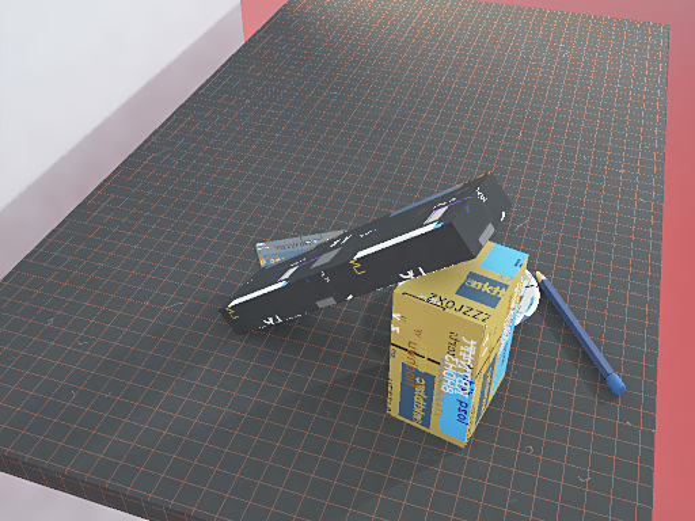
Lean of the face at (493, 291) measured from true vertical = 90 degrees
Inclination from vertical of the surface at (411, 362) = 0 degrees
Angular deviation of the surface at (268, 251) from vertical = 90 degrees
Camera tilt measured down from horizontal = 40 degrees
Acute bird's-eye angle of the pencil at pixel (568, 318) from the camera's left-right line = 75 degrees
